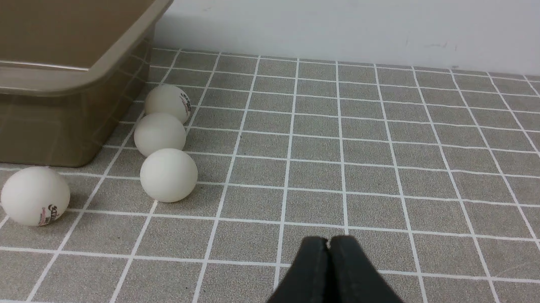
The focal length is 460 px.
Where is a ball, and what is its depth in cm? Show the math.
Position in the image: (35, 195)
Edge pixels: (35, 166), (35, 225)
Size in pixels = 225 - 166 = 59 px
Actual size: about 3.9 cm
Depth = focal length * actual size / size in pixels = 460 * 3.9 / 59 = 30.4 cm
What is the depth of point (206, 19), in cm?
54.7
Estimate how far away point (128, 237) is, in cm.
31.8
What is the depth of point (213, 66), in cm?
53.8
